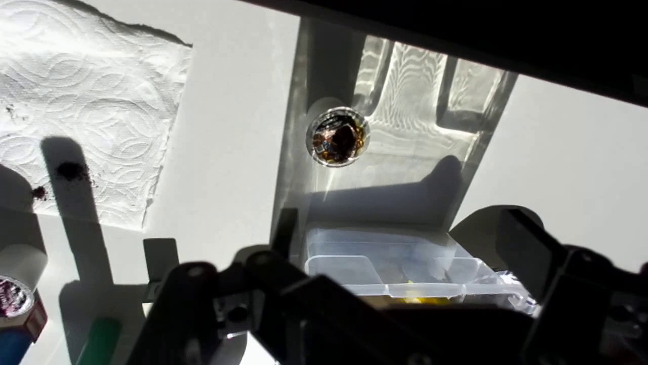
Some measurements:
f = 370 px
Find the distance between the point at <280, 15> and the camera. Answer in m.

Somewhere near 0.271 metres.

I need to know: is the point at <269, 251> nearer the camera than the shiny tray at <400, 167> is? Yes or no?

Yes

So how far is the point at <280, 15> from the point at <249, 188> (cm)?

My estimate is 15.1 centimetres.

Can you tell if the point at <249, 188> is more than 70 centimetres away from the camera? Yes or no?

No

